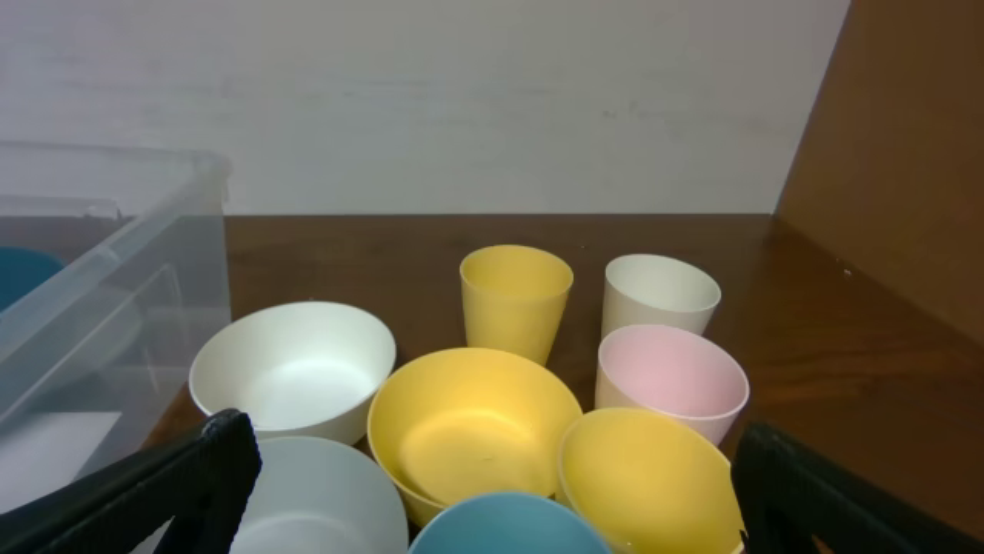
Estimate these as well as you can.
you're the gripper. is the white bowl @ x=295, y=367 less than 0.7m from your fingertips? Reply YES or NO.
YES.
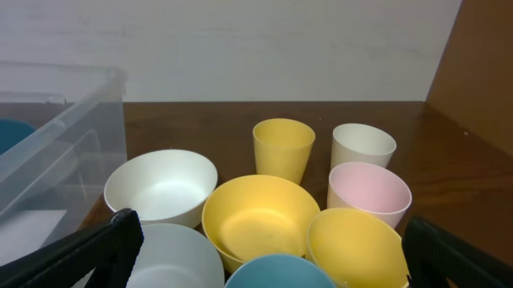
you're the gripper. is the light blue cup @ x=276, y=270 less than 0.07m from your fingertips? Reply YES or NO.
NO.
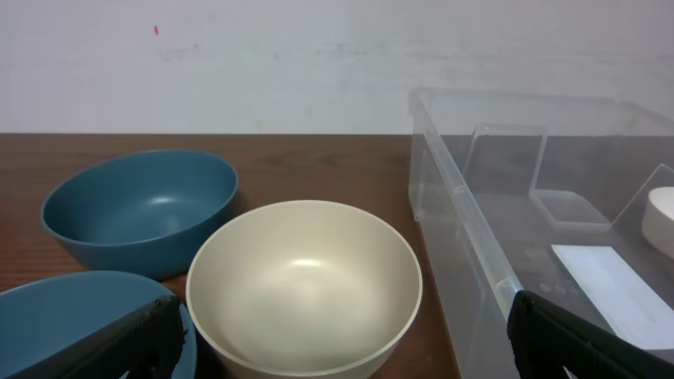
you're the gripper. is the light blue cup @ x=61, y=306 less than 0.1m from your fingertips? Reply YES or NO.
NO.
